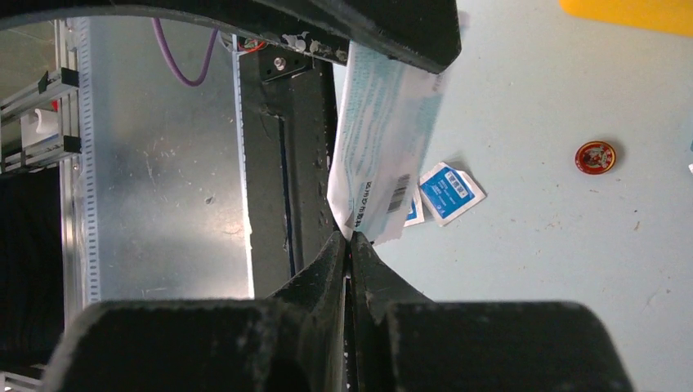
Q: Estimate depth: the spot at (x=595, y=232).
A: That's 10.7 in.
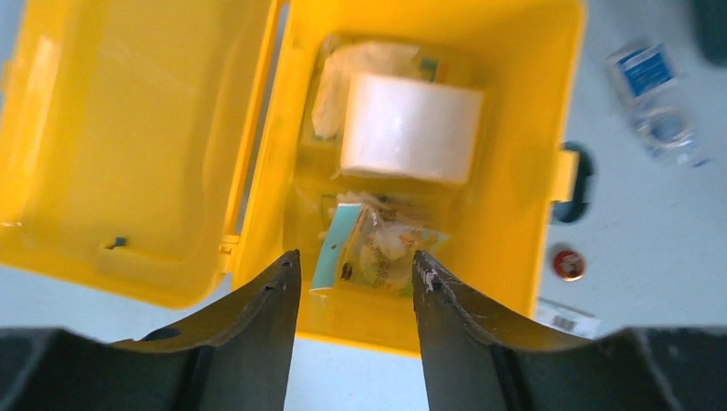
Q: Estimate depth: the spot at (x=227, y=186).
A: That's 8.0 in.
